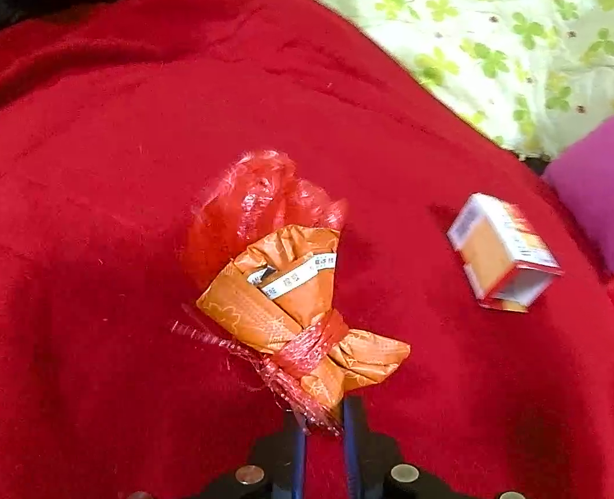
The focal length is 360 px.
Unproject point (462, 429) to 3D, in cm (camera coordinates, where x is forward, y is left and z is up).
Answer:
(15.5, -8.2, -9.1)

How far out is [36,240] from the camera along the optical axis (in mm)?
151

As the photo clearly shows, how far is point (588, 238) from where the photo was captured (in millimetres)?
469

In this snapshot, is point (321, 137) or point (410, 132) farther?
point (410, 132)

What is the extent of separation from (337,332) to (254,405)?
5.3 centimetres

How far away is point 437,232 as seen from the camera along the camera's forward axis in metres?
0.273

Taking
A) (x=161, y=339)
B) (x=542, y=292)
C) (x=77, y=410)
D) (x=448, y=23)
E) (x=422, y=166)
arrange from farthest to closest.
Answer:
(x=448, y=23) → (x=422, y=166) → (x=542, y=292) → (x=161, y=339) → (x=77, y=410)

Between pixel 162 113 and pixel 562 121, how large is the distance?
855 mm

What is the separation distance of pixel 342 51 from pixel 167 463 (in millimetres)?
549

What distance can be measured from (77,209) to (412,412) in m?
0.211

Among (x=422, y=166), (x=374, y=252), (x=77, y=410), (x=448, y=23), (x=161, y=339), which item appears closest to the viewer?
(x=77, y=410)

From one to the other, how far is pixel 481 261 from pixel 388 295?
0.086 meters

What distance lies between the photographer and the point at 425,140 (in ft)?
1.326

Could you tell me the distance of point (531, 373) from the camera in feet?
0.655

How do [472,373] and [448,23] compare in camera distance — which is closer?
[472,373]

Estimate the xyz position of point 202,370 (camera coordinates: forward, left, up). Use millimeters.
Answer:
(139, 45, -50)

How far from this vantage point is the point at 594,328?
28.0cm

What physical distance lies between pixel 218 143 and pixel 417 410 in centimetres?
22.5

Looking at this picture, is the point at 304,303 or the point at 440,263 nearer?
the point at 304,303

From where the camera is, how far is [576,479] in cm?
14.9

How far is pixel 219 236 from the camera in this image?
0.138 meters

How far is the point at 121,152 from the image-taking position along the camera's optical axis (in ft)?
0.714

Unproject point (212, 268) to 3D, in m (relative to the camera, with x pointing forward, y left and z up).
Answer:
(0.137, 0.037, -0.007)
